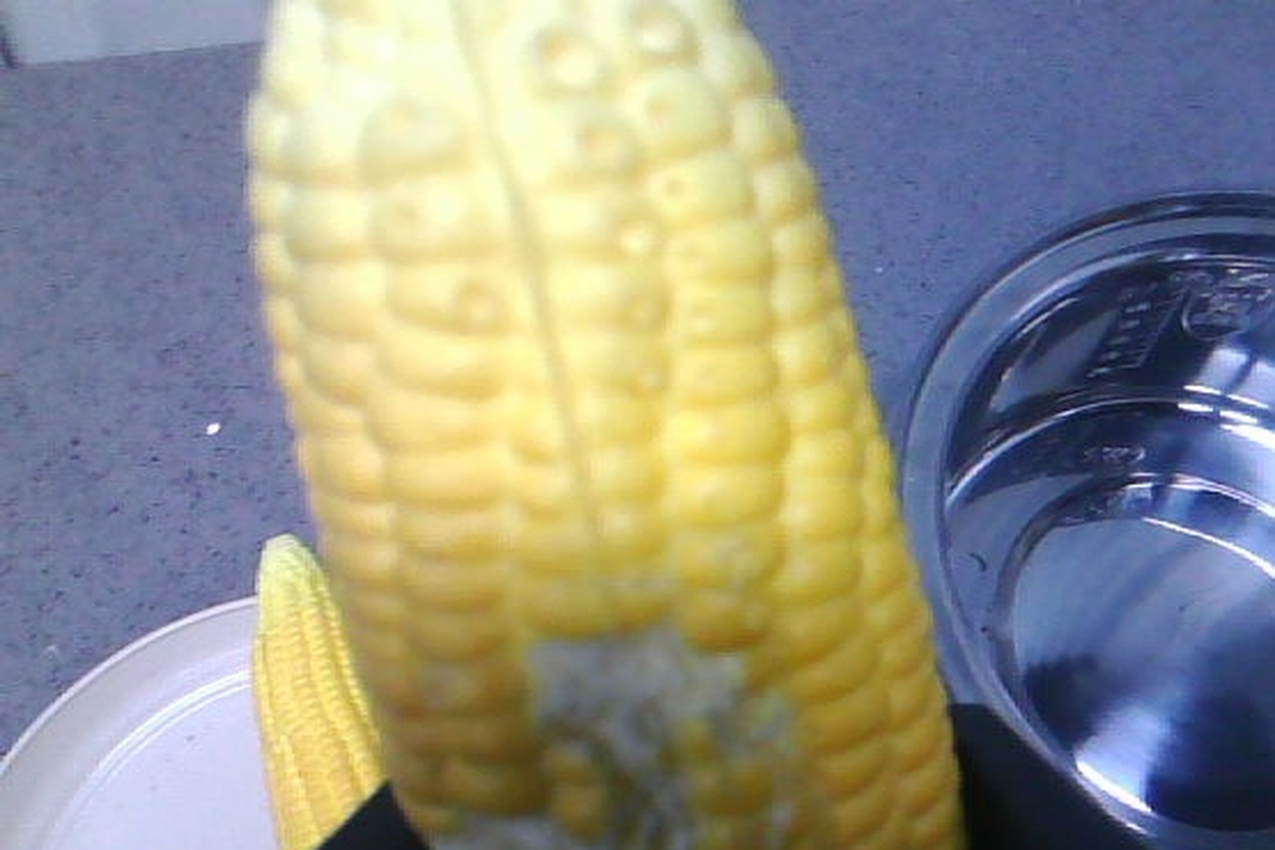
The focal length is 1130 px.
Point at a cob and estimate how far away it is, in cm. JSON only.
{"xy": [593, 458], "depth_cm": 7.7}
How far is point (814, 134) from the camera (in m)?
0.562
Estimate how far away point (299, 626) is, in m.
0.363
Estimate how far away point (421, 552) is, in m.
0.078
